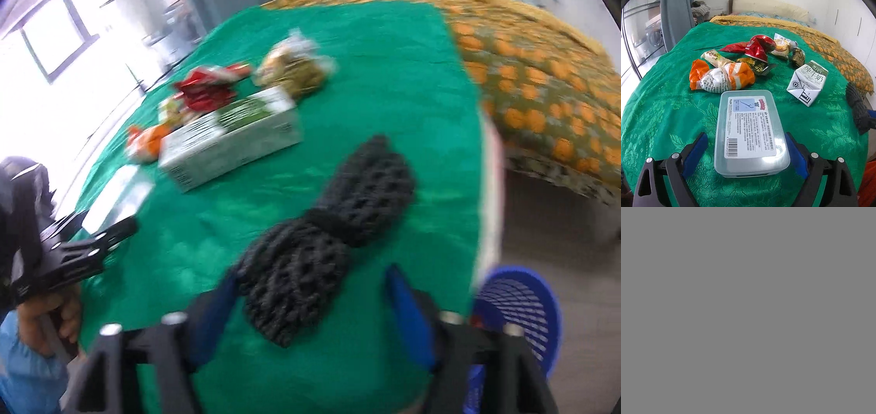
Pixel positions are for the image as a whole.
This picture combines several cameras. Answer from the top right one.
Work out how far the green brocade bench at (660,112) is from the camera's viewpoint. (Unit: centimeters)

It's about 12.7 cm away.

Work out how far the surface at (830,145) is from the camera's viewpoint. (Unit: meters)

0.105 m from the camera.

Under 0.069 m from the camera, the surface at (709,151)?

no

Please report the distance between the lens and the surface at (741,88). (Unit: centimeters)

That's 16.2 cm.

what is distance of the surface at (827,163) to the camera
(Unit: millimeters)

56 mm.

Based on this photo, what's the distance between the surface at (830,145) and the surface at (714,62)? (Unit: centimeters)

The distance is about 25.2 cm.

